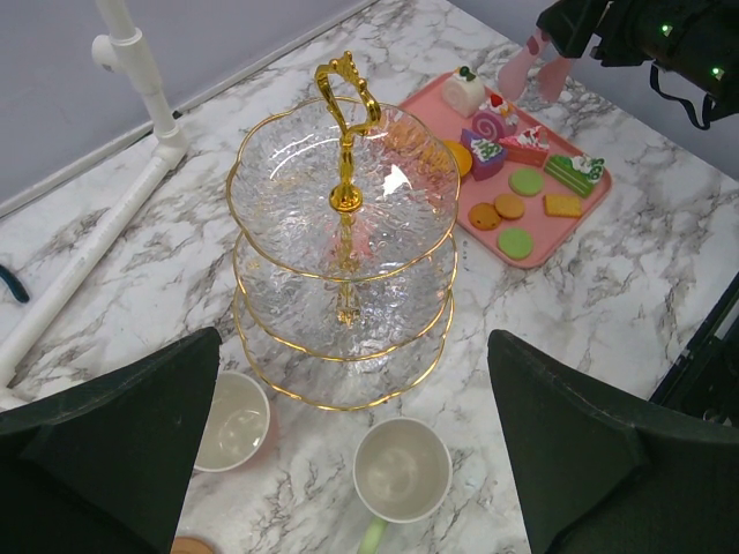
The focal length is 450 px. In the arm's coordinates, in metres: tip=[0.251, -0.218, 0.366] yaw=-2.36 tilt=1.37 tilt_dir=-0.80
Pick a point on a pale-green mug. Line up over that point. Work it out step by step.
Pale-green mug: at (401, 458)
Going straight down, the gripper lands at: (350, 467)
Offset right in the image ~ 0.051 m
Offset up in the image ~ 0.007 m
Image right, in the arm's axes = (cos(yaw), sin(yaw)) = (cos(-2.36), sin(-2.36)) = (-0.710, -0.704)
Image up, in the arm's axes = (-sin(yaw), cos(yaw)) = (0.704, -0.710)
Move = offset right * image right + offset up * image up = 0.051 * (-0.710, -0.704) + 0.007 * (0.704, -0.710) = (-0.031, -0.041) m
Goal = tip + move = (0.251, -0.218) + (-0.031, -0.041) = (0.220, -0.259) m
Distance to move = sqrt((-0.031)**2 + (-0.041)**2) = 0.051 m
Already lined up (within 0.02 m)? 0.051 >= 0.02, so no
